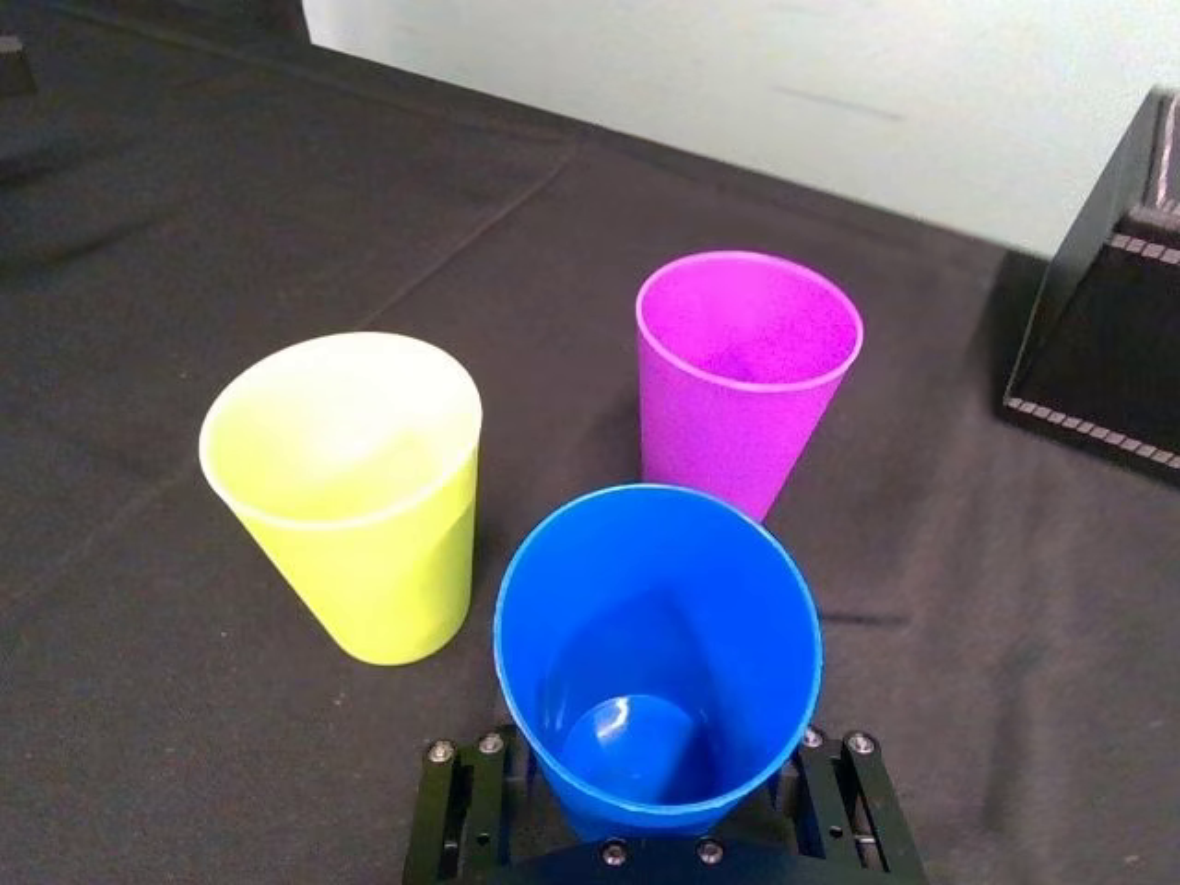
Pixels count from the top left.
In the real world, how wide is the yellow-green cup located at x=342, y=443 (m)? 0.060 meters.
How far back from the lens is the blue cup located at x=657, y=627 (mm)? 181 millimeters.
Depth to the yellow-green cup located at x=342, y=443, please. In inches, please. 8.0 inches.
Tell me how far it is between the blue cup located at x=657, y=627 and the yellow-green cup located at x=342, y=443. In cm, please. 10.0 centimeters.
